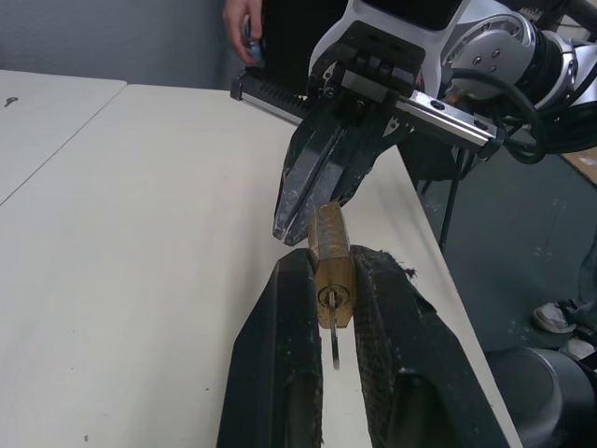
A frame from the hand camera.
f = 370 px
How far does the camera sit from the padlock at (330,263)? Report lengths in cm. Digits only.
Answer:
9.0
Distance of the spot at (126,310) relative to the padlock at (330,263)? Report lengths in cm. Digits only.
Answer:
20.7
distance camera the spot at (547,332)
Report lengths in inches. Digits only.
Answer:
39.3
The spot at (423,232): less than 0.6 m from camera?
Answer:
yes
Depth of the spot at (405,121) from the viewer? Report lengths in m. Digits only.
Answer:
0.156
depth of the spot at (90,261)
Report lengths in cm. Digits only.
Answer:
28.0
